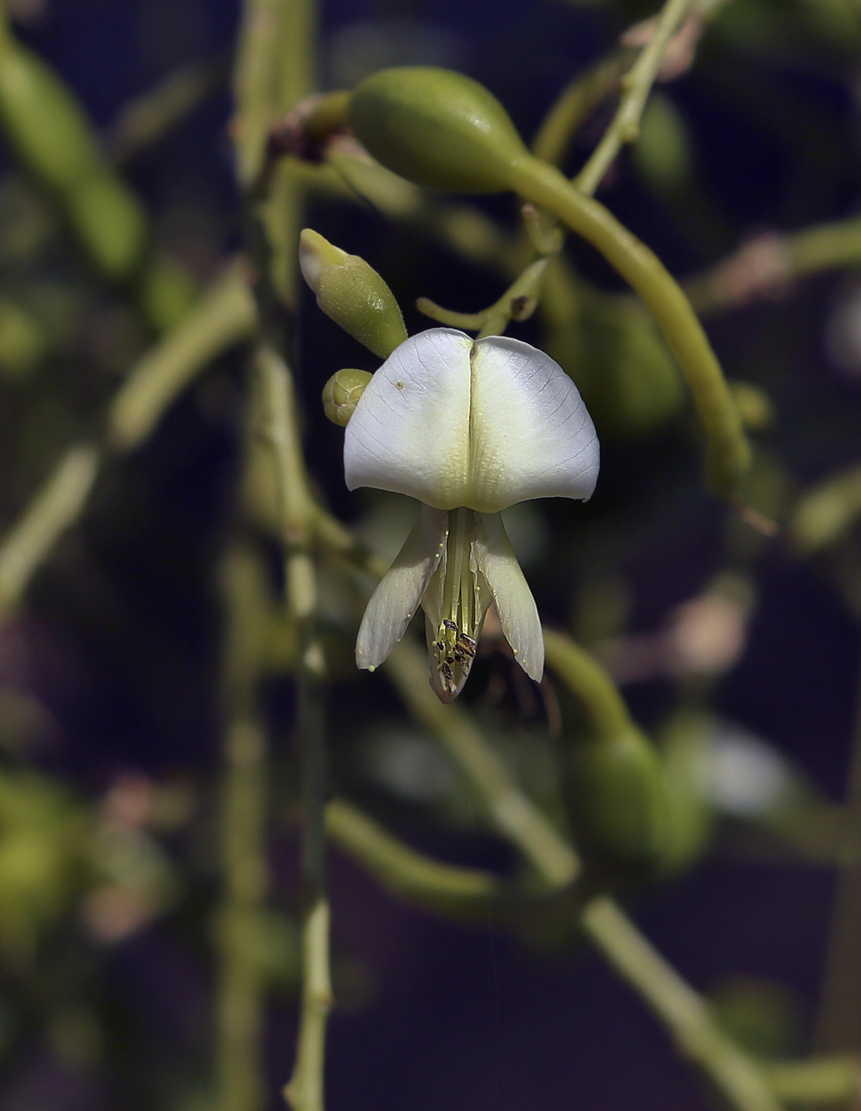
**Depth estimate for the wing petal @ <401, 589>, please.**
7.0 centimetres

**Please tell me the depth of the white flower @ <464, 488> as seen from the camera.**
6.8 centimetres

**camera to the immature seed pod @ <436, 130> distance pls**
7.3 centimetres

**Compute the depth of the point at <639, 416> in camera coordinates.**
10.1 centimetres

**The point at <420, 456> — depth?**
6.8 centimetres

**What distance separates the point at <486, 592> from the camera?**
7.1 centimetres

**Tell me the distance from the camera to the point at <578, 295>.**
10.1 centimetres

